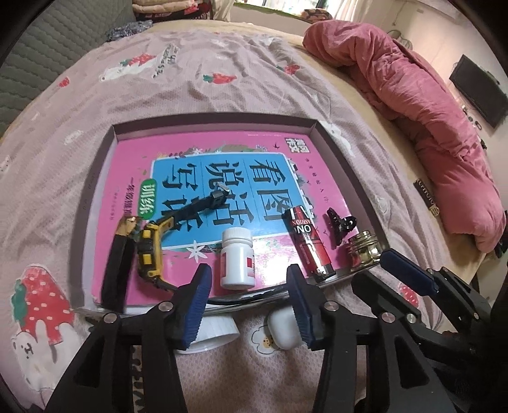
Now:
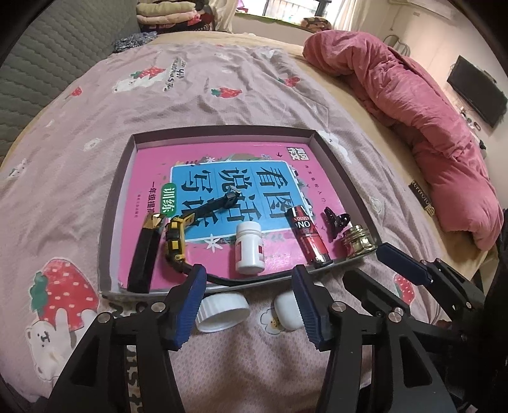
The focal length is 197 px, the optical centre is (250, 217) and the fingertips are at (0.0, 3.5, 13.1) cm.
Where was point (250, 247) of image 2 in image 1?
[237, 260]
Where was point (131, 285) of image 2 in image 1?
[104, 300]
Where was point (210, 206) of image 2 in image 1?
[194, 207]
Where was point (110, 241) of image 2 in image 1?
[82, 248]
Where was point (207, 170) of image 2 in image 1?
[192, 164]
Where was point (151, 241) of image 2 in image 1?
[124, 251]
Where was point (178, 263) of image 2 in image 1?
[152, 280]
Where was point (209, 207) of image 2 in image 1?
[193, 208]
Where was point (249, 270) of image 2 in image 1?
[236, 287]
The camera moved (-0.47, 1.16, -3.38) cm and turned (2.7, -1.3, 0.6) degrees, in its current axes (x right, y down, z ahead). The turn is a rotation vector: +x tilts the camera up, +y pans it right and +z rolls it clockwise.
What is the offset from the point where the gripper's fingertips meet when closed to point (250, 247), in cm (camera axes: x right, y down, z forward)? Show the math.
Same point in image 1: (237, 260)
Lens distortion: small
With the camera's turn undone = (237, 260) rotated by (-2.7, 1.3, -0.6) degrees = (242, 270)
Disparity in y = 270 - 247 = 23 px
Pixels from centre = 270 - 217 = 53 px
Depth = (focal length * move down - pixels from centre * move ahead) / disparity = (197 * 1.16 - 53 * (-3.38)) / 23 = (228.52 - (-179.14)) / 23 = 407.66 / 23 = 17.7 cm
Right of the camera = (x - centre x) * depth / focal length = (250 - 250) * 17.7 / 197 = 0.0 cm
Down from the camera = (y - centre y) * depth / focal length = (247 - 217) * 17.7 / 197 = 2.7 cm
Offset = (right, down, depth) - fingertips = (0.0, 2.7, 17.7) - (0.0, 3.5, 13.1) = (0.0, -0.8, 4.6) cm
Between the fingers? no
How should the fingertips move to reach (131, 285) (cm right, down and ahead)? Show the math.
Same point in image 1: (104, 300)
Lens distortion: too large to triangulate
Estimated depth ~ 14.4 cm
Right of the camera ~ -10.7 cm
Down from the camera ~ 6.0 cm
Offset = (right, down, depth) - fingertips = (-10.7, 6.0, 14.4) - (0.0, 3.5, 13.1) = (-10.7, 2.5, 1.3) cm
Between the fingers? no
